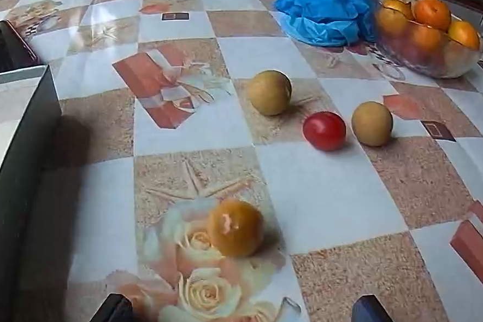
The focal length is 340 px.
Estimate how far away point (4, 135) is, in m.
0.165
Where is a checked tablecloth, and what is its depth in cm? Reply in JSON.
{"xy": [326, 190], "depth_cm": 16.3}
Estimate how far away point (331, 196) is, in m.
0.162
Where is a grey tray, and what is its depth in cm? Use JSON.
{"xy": [12, 184], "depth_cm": 12.0}
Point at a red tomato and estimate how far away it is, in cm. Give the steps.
Position in the image: (324, 130)
Edge pixels: (322, 111), (327, 152)
Size in the image = sqrt((327 - 322)**2 + (152 - 111)**2) = 41 px
Physical size ~ 2.2 cm
Distance from the camera = focal length * physical size / size in the image = 340 * 2.2 / 41 = 18.2 cm
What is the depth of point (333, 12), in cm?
25.4
